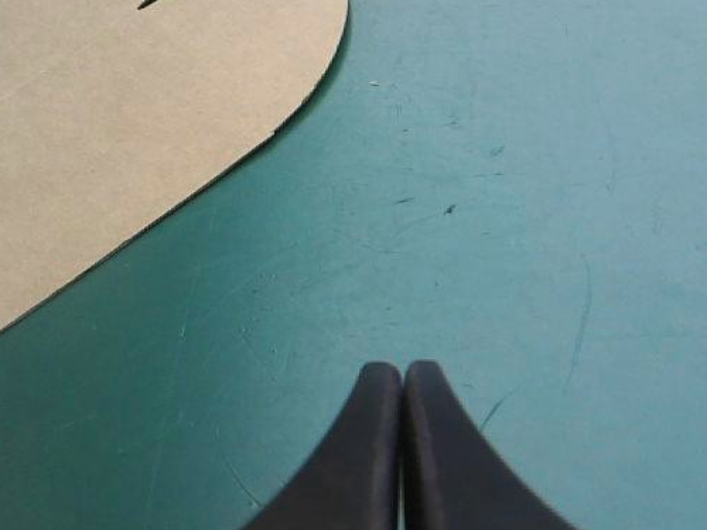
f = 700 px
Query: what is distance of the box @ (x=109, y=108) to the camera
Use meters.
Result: 0.302 meters
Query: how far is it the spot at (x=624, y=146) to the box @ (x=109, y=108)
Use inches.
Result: 8.5 inches
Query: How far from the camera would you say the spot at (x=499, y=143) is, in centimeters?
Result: 27.9 centimeters
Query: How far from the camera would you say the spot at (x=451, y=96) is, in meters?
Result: 0.292 meters
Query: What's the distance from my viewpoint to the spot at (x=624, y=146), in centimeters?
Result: 27.3 centimeters
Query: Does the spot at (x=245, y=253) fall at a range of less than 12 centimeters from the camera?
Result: no
